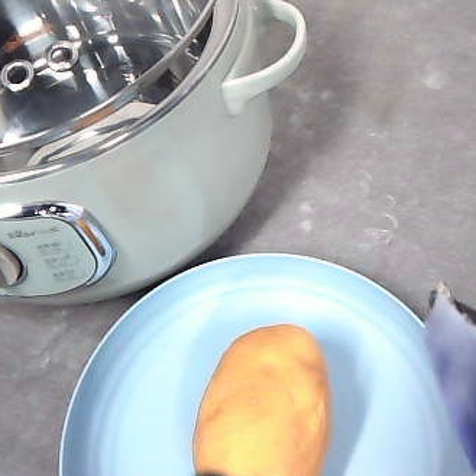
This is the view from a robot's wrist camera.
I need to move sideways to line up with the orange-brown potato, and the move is 1 inch right.
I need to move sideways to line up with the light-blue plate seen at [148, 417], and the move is 1 inch left.
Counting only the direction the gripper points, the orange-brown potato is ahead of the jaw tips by 4 inches.
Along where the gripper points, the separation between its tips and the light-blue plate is 7 inches.
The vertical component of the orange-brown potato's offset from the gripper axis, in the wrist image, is 5 inches down.
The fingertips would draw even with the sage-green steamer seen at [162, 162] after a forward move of 8 inches.
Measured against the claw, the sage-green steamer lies left.
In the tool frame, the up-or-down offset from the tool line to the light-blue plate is 7 inches down.
